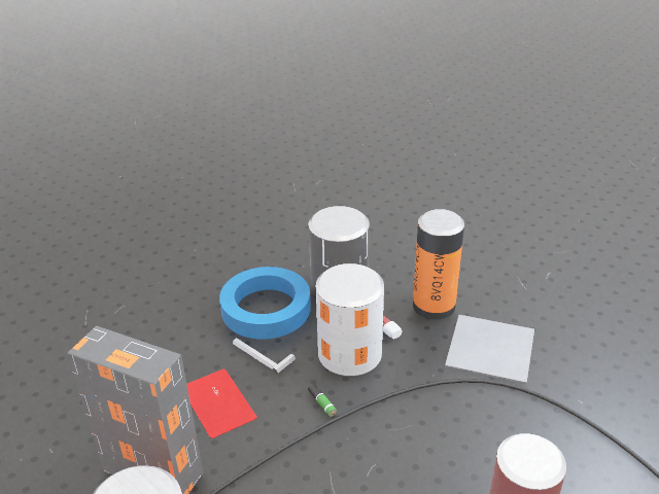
* **the tile seen at column 491, row 349 camera range:** 85.6 cm
* **the hex key seen at column 264, row 358 depth value:** 84.2 cm
* **nearest pick (the spot at column 193, row 313, the spot at column 197, row 477):** the spot at column 197, row 477
* **distance from camera to the can seen at column 349, row 319:** 77.3 cm
